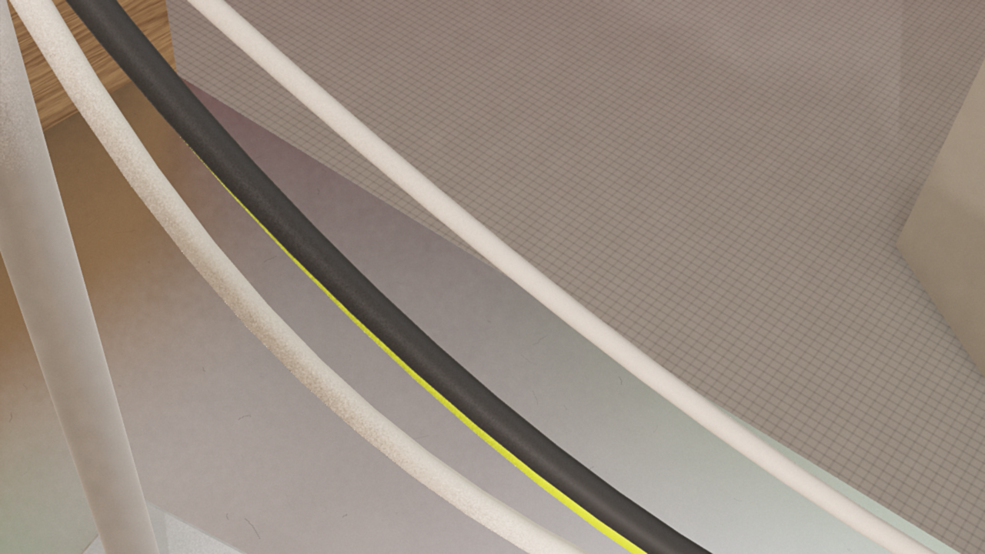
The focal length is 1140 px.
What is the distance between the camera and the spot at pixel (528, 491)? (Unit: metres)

0.5 m

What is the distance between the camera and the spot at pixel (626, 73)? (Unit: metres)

2.1 m

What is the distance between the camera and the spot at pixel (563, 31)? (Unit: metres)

2.2 m

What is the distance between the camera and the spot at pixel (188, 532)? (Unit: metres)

0.5 m

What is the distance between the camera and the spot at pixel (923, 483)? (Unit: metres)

1.5 m

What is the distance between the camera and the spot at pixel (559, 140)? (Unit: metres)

1.9 m

